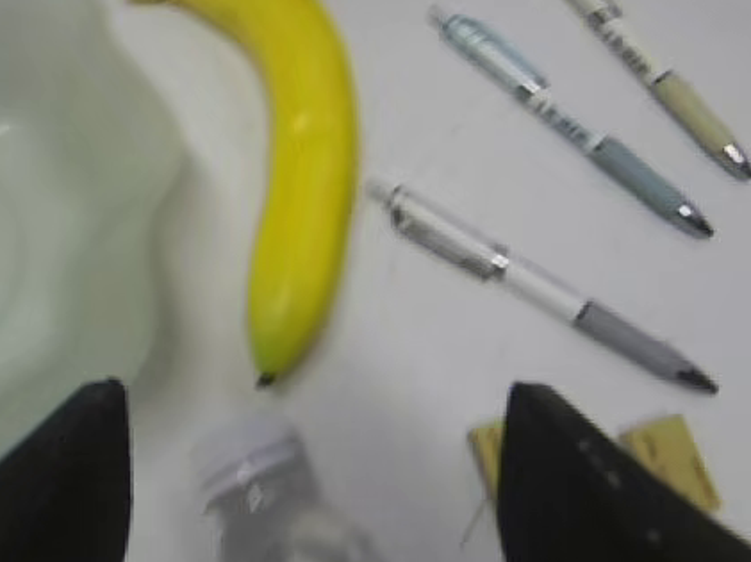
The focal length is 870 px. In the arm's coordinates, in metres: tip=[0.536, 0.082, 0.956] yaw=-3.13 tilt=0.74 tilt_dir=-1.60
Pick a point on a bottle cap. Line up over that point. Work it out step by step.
Bottle cap: at (243, 457)
Going straight down, the gripper lands at: (285, 514)
Error right in the image ≈ -0.013 m
Error up in the image ≈ 0.016 m
Image right, in the arm's axes = (cos(yaw), sin(yaw)) = (cos(-3.13), sin(-3.13)) = (-1.000, -0.012)
Image up, in the arm's axes = (-sin(yaw), cos(yaw)) = (0.012, -1.000)
Move = error right · image right + error up · image up = -0.013 · (-1.000, -0.012) + 0.016 · (0.012, -1.000) = (0.013, -0.016) m
Goal = tip + move = (0.536, 0.082) + (0.013, -0.016) = (0.549, 0.066) m
Length of the move = √(0.013² + (-0.016)²) = 0.021 m
Lined up before moving (within 0.02 m)? 0.021 ≥ 0.02, so no
